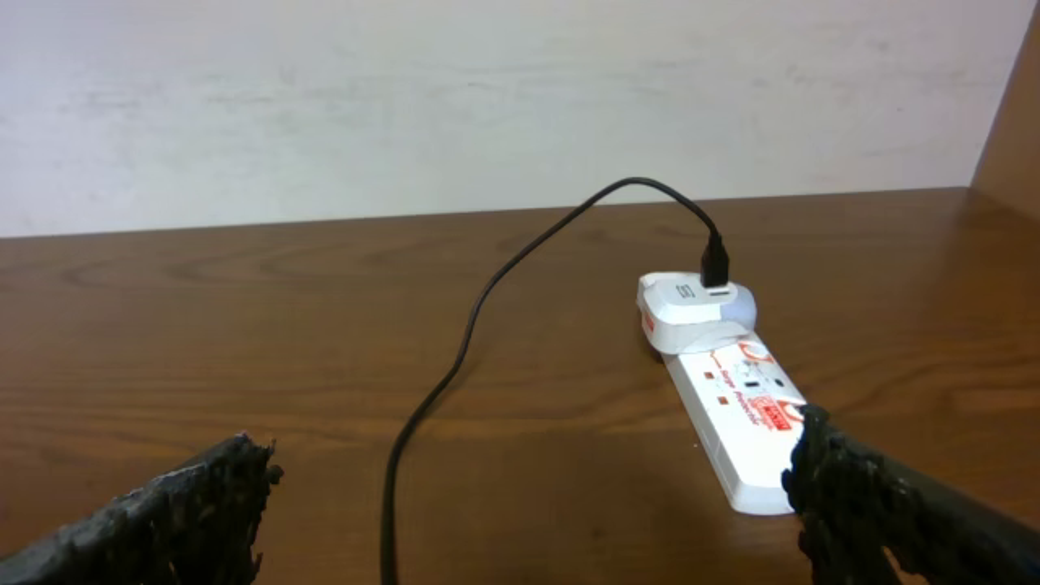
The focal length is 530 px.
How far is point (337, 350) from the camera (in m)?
0.407
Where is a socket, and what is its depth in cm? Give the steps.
Pixel: (740, 398)
Edges: (702, 445), (803, 399)
Size in pixels = sqrt((803 - 702)^2 + (445 - 399)^2) = 111 px
True size ≈ 6.6 cm
Distance from the camera = focal length * true size / size in pixels = 530 * 6.6 / 111 = 31.5 cm
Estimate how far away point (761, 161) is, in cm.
60.7
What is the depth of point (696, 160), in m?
0.603
